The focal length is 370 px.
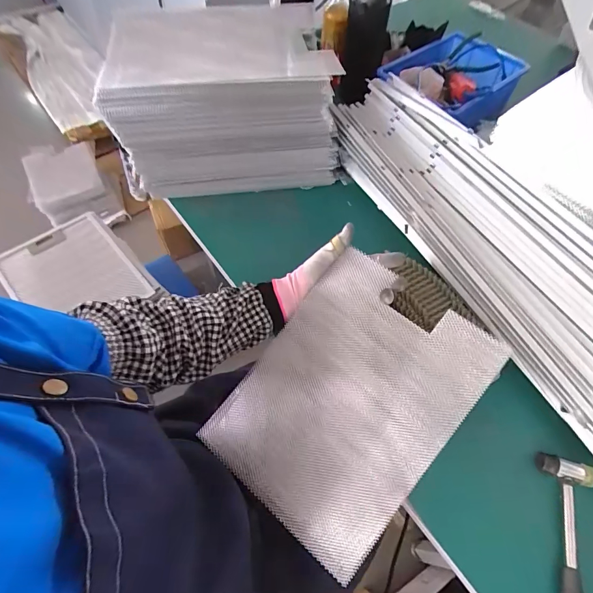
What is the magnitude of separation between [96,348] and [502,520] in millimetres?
517

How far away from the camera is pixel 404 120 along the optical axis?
65.9cm

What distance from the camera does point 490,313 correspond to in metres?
0.504

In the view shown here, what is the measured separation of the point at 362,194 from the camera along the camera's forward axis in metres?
0.688

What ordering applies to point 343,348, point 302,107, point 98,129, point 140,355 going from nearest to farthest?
point 140,355, point 343,348, point 302,107, point 98,129

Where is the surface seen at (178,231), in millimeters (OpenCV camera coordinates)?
(-504, -281, 1602)

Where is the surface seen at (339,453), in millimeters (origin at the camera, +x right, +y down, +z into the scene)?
(54, 197, 455)

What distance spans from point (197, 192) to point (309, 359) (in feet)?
1.333

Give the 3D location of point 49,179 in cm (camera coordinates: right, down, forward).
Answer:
(-104.2, -49.3, 159.6)

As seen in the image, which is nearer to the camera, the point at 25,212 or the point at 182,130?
the point at 182,130

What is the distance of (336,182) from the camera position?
0.722 m

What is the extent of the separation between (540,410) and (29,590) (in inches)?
20.45

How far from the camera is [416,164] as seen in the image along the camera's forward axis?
0.617 meters

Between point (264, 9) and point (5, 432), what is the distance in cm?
87.4

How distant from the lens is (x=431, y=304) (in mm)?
519

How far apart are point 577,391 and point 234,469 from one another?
0.431 m

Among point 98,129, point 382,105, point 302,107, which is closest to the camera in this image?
point 302,107

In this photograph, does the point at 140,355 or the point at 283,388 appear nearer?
the point at 140,355

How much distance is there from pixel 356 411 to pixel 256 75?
52.8 cm

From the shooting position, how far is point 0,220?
158.3 centimetres

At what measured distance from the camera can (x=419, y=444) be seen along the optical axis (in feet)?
1.410

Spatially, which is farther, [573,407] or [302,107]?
[302,107]

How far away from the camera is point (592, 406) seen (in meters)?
0.411
